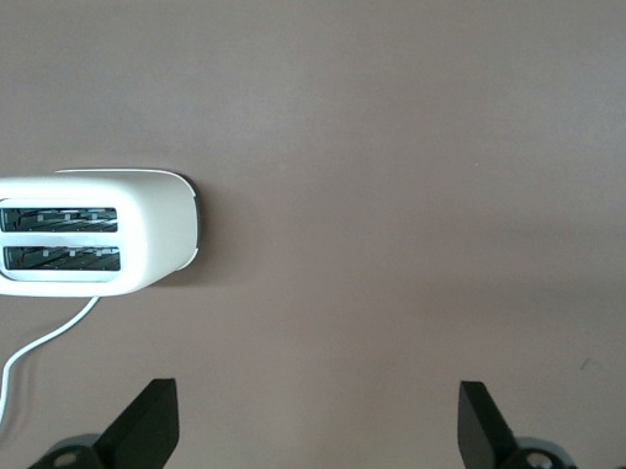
<question>What distance separates the spot at (593, 366) from the camera? Answer in inches.</question>
<answer>25.0 inches</answer>
<question>Depth reading at the spot at (62, 8)? Answer in inches.</question>
<answer>25.2 inches</answer>
<question>The spot at (329, 96) — depth? Answer in inches.</question>
<answer>24.4 inches</answer>
<question>What's the depth of the spot at (194, 48) in this frame? Answer in inches.</question>
<answer>24.8 inches</answer>
<question>Quick one: depth of the spot at (107, 36)? Answer in inches.</question>
<answer>25.2 inches</answer>
<question>Between the spot at (276, 182) and the spot at (329, 96), how far is it? Answer in inches.</question>
<answer>5.2 inches</answer>
